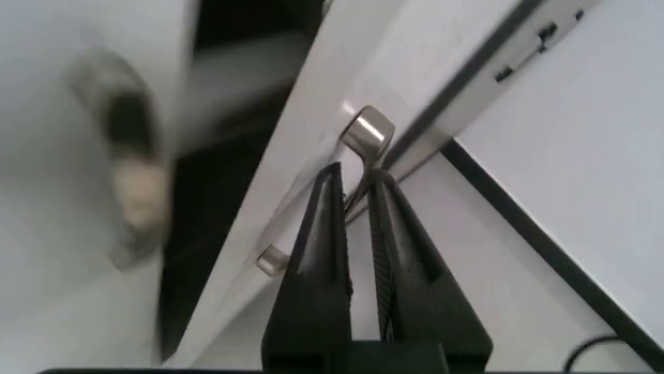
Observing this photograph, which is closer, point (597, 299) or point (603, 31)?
point (603, 31)

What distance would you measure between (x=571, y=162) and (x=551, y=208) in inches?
6.32

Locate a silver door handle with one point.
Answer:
[366,133]

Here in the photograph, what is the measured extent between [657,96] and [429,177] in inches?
23.35

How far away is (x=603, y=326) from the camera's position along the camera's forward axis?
107.8 cm

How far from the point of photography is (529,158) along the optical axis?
1.043m

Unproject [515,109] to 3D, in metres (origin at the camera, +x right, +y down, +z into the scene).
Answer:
(0.527, -0.222, 1.012)

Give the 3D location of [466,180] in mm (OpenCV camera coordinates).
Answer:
(470, -22, 1235)

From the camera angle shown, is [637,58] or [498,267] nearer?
[637,58]

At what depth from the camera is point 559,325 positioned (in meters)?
1.047

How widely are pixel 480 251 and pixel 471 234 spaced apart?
5.9 cm

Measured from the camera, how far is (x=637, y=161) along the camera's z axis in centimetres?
87.6

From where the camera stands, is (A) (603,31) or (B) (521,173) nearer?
(A) (603,31)

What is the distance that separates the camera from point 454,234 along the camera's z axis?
1104mm

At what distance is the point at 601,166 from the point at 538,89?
10.39 inches

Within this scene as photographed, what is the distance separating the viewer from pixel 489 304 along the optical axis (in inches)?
39.86

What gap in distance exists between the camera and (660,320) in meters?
0.957

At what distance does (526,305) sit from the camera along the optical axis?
1.047 m
